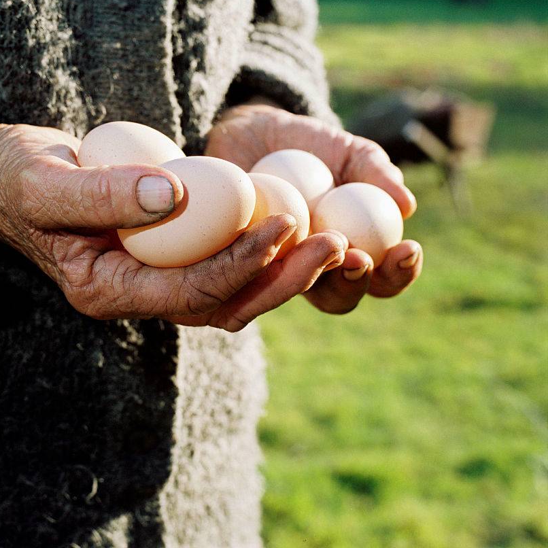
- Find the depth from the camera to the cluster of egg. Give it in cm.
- Roughly 51.1 centimeters from the viewpoint.
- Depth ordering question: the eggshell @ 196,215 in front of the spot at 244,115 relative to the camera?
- yes
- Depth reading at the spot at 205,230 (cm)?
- Close to 50.5 centimeters.
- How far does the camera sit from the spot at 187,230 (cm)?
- It's 50.6 centimeters away.
